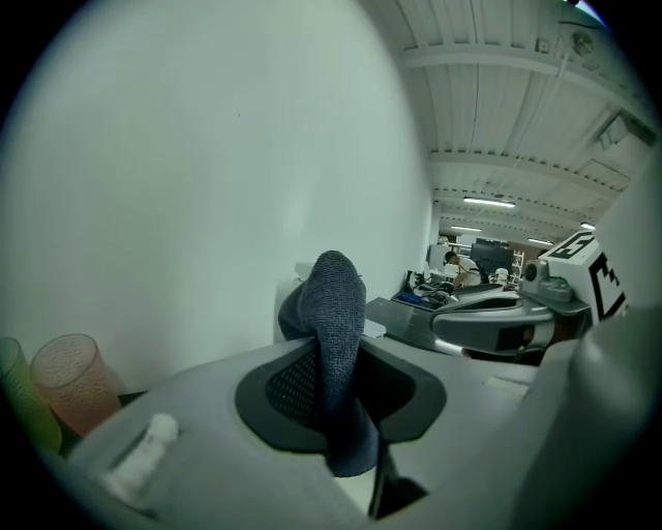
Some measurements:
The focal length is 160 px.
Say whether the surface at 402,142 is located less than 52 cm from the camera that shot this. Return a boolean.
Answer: false
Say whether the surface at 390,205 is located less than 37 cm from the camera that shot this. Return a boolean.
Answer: false
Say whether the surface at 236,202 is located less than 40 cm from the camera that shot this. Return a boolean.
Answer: true
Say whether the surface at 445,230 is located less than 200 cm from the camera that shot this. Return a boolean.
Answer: false
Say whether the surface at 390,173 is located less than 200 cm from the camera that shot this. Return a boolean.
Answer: true
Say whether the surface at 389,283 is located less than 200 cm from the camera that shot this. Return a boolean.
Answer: true
